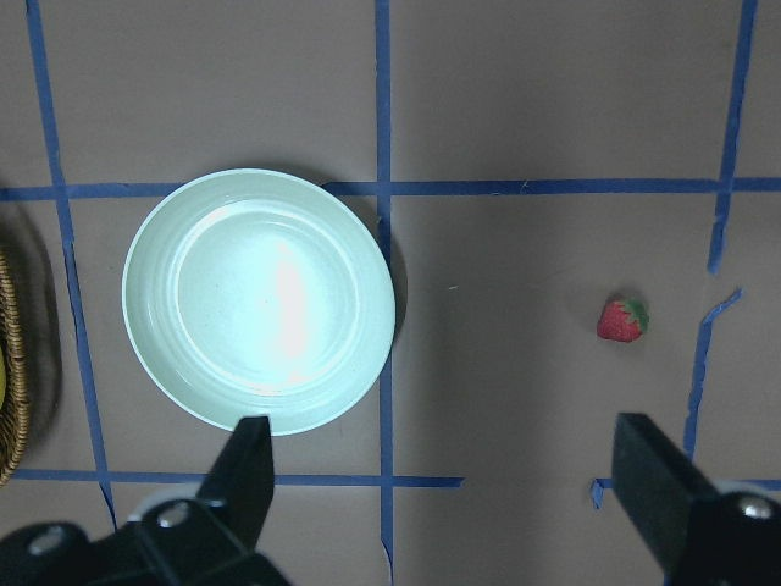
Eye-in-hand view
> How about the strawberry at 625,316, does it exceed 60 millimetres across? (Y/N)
N.
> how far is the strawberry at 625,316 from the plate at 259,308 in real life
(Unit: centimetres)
About 26.2 centimetres.
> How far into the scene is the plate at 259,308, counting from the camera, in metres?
0.426 metres.
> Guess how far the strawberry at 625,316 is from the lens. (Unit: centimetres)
It's about 39.3 centimetres away.
